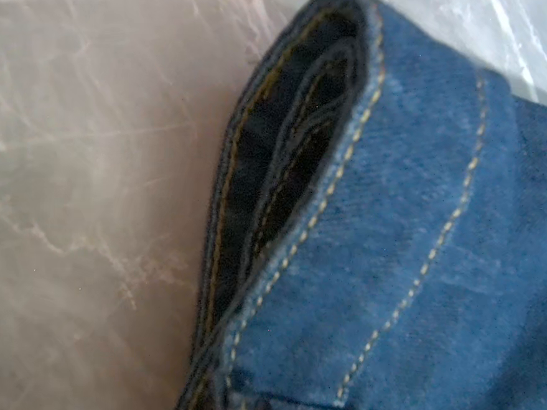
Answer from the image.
The spot at pixel (168, 71) lies at roughly 11 cm from the camera.
Seen from the camera, the spot at pixel (112, 349) lies at a depth of 10 cm.
The camera is separated from the spot at pixel (21, 103) by 9 cm.
In this photo, of the spot at pixel (215, 224) and the spot at pixel (430, 108), the one closer to the camera is the spot at pixel (430, 108).
The distance of the spot at pixel (430, 108) from the spot at pixel (111, 286) is about 8 cm.
The spot at pixel (111, 286) lies at roughly 10 cm from the camera.
